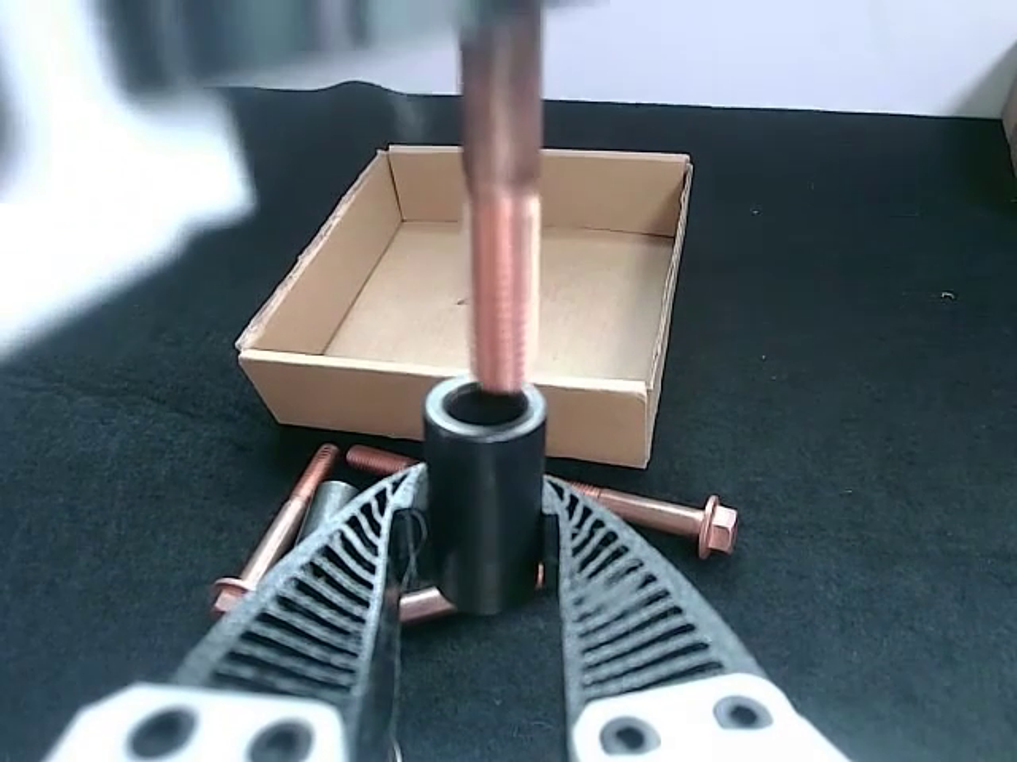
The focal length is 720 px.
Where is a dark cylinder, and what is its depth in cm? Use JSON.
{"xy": [482, 437], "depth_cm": 10.5}
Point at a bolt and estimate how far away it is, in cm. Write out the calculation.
Pixel: (283, 523)
Edge pixels: (213, 613), (336, 456)
Span in the image = sqrt((336 - 213)^2 + (613 - 456)^2) = 199 px
True span ≈ 6.7 cm
Depth = focal length * true span / span in the image = 720 * 6.7 / 199 = 24.2 cm
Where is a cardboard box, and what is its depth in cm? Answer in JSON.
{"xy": [366, 373], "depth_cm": 25.9}
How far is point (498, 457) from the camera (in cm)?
10.7
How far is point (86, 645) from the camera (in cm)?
24.3
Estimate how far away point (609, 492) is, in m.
0.256
